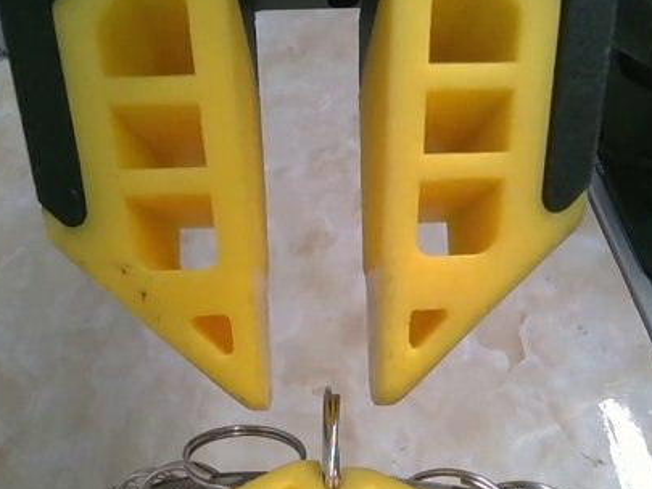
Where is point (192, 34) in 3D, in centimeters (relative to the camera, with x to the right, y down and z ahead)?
(-1.6, -2.4, 7.5)

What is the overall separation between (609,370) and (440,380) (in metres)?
0.086

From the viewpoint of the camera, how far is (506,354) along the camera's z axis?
0.335 m

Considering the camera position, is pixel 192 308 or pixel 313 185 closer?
pixel 192 308

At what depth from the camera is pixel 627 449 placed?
0.972 feet

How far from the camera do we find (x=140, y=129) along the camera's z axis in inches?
3.25

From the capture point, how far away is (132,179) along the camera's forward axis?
7.8 centimetres

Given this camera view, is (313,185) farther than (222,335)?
Yes

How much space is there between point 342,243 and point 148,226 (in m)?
0.313

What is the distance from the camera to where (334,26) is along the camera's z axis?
0.538 m

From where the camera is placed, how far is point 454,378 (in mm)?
331

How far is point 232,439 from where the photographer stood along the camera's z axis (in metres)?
0.329

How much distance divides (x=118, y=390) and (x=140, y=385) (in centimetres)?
1.3

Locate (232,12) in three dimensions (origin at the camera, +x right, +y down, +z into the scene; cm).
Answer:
(-1.1, -2.8, 7.7)

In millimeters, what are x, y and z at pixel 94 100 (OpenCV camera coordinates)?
(-28, -17, 76)

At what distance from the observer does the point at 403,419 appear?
322mm

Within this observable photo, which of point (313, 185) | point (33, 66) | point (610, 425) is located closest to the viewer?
point (33, 66)

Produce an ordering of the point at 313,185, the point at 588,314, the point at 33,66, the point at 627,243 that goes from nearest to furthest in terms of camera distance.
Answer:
1. the point at 33,66
2. the point at 588,314
3. the point at 627,243
4. the point at 313,185

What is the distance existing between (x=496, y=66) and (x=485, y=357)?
28.0 centimetres

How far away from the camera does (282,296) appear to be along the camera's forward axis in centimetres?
38.0

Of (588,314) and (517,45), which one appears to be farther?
(588,314)

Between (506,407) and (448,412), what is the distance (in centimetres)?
2.9

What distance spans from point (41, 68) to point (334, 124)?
15.60 inches
